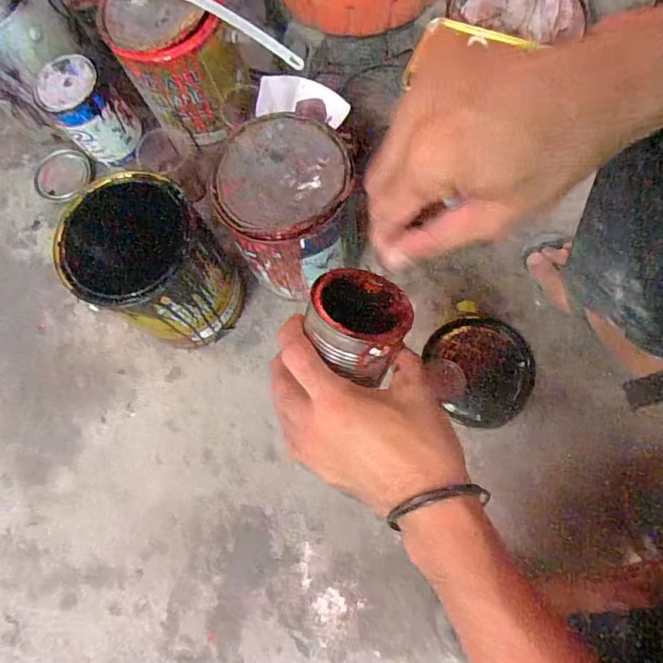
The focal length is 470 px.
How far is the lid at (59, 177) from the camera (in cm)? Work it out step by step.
Edges: (33, 176), (94, 176)
Real span ~ 9.9 cm
Span in pixels = 94 - 33 = 61 px
Depth = focal length * real span / span in pixels = 470 * 9.9 / 61 = 76.3 cm
